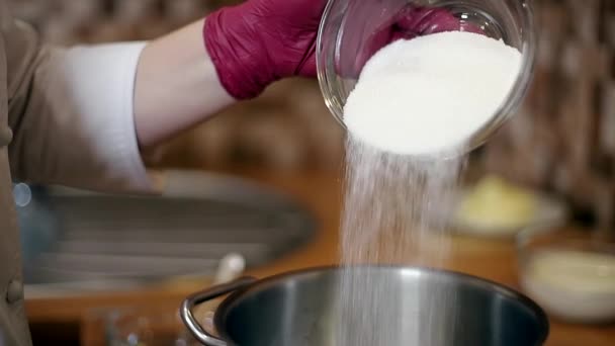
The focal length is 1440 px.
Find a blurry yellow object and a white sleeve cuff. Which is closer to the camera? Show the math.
Blurry yellow object: pixel (497, 205), depth ≈ 180.1 cm
White sleeve cuff: pixel (109, 109), depth ≈ 137.9 cm
Comparison: 137.9 < 180.1
Closer to the camera: white sleeve cuff
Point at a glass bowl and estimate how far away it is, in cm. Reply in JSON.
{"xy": [568, 272], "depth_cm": 158.0}
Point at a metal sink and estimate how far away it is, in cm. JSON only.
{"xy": [162, 234], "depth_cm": 193.9}
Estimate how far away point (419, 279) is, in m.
1.257
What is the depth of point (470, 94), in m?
1.220
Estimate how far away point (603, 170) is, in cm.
181.9
